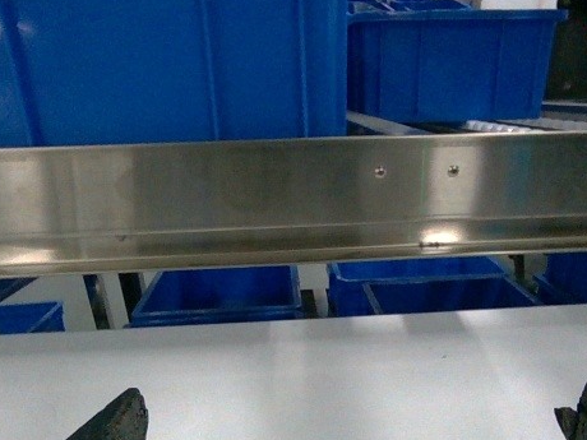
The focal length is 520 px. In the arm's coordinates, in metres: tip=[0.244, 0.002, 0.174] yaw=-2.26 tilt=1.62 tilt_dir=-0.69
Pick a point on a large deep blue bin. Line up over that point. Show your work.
Large deep blue bin: at (126, 55)
Going straight down, the gripper lands: below the image
Offset right in the image ≈ -0.142 m
Offset up in the image ≈ 0.323 m
Image right, in the arm's axes = (cos(yaw), sin(yaw)) = (cos(-2.26), sin(-2.26)) = (-0.636, -0.772)
Image up, in the arm's axes = (-sin(yaw), cos(yaw)) = (0.772, -0.636)
Move = offset right × image right + offset up × image up = -0.142 × (-0.636, -0.772) + 0.323 × (0.772, -0.636) = (0.340, -0.096) m
Goal = tip + move = (0.244, 0.002) + (0.340, -0.096) = (0.584, -0.094) m
Length of the move = √(0.340² + (-0.096)²) = 0.353 m
Lined up to begin with (within 0.02 m)? 0.353 ≥ 0.02, so no
